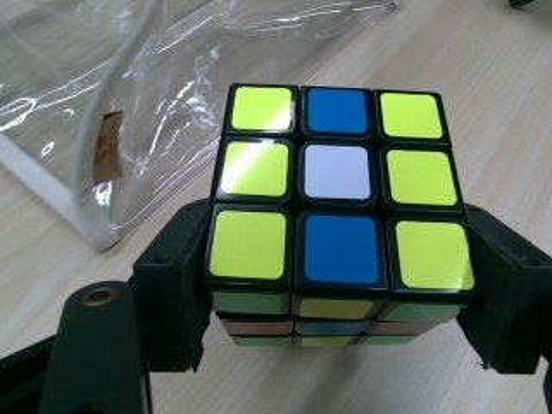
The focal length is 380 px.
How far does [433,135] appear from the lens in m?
0.076

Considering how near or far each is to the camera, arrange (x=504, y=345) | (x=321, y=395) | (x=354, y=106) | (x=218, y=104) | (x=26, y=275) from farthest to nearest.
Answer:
1. (x=218, y=104)
2. (x=26, y=275)
3. (x=321, y=395)
4. (x=354, y=106)
5. (x=504, y=345)

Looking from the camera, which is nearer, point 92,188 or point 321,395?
point 321,395

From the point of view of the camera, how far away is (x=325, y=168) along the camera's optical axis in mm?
73

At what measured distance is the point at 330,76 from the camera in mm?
224

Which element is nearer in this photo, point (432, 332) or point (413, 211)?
point (413, 211)

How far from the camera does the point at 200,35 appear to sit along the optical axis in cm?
24.5

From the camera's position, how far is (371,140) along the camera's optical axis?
7.6cm

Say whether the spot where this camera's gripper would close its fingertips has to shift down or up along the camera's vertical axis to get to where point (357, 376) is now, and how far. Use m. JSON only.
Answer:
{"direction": "down", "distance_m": 0.056}

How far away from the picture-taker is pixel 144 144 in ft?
0.652

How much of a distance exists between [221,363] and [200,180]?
8.6 centimetres

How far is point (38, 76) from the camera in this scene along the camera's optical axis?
22.8 cm

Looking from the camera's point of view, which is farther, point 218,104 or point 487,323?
point 218,104

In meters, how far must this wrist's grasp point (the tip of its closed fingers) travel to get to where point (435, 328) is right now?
0.072

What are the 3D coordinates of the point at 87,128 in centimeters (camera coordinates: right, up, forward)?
(-7.4, 3.1, 15.0)

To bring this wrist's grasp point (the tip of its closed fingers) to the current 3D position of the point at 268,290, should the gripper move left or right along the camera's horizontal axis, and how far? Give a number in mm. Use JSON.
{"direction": "left", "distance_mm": 17}

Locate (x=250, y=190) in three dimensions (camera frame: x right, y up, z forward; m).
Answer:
(-0.005, 0.003, 0.071)

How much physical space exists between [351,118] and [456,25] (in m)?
0.227

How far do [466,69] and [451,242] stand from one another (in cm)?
20.3

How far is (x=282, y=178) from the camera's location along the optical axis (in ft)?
0.237

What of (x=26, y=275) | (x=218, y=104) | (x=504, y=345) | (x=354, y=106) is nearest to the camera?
(x=504, y=345)

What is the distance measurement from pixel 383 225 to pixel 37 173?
0.179m

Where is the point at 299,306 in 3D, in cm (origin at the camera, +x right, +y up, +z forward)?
(0.4, -1.8, 6.7)

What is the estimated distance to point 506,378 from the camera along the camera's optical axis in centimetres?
13.5

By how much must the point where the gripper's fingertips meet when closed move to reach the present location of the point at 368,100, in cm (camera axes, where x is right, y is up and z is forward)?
(0.4, 3.1, -3.2)

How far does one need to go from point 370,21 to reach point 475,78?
3.20 inches

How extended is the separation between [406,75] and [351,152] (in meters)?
0.176
